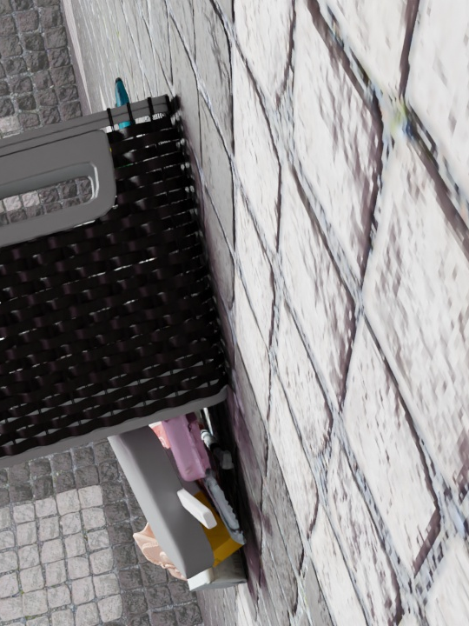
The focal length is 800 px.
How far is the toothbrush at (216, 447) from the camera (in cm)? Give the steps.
Edge pixels: (202, 428), (233, 469)
Real span across the view ~ 5.5 cm
Apparent span = sqrt((233 - 202)**2 + (469 - 428)**2) = 51 px
Depth = focal length * real span / apparent span = 800 * 5.5 / 51 = 86.3 cm
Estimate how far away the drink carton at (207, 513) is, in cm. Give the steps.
Edge pixels: (193, 479), (232, 555)
Real span across the view ~ 9.0 cm
Apparent span = sqrt((232 - 193)**2 + (555 - 479)**2) = 85 px
Depth = focal length * real span / apparent span = 800 * 9.0 / 85 = 84.7 cm
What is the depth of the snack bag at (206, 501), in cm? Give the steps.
Edge pixels: (154, 422), (206, 588)
Real span across the view ~ 20.1 cm
Apparent span = sqrt((206 - 154)**2 + (588 - 422)**2) = 174 px
Depth = focal length * real span / apparent span = 800 * 20.1 / 174 = 92.4 cm
